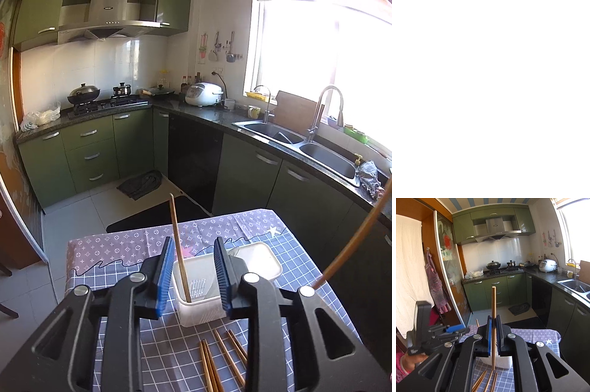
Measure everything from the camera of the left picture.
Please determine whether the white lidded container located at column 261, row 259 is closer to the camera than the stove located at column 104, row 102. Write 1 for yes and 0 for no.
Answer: 1
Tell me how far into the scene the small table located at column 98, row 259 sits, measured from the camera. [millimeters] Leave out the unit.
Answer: 374
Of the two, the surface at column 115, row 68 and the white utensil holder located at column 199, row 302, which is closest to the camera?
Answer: white utensil holder located at column 199, row 302
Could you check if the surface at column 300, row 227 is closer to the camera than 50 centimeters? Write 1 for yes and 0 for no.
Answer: 0
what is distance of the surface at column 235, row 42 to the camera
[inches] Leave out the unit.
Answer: 47.2
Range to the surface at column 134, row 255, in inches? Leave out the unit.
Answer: 15.6
